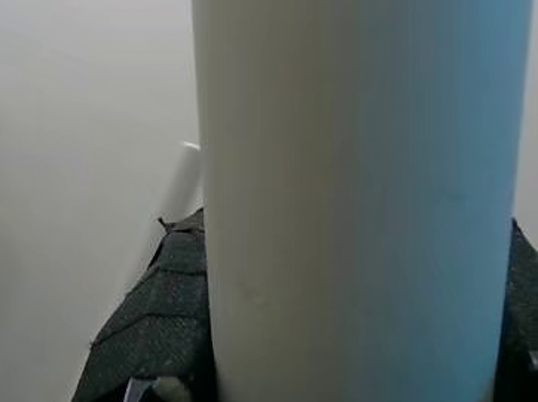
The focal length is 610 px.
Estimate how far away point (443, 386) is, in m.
0.059
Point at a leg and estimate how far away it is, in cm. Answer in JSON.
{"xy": [360, 134], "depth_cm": 5.4}
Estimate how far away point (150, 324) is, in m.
0.067
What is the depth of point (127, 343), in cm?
6.5
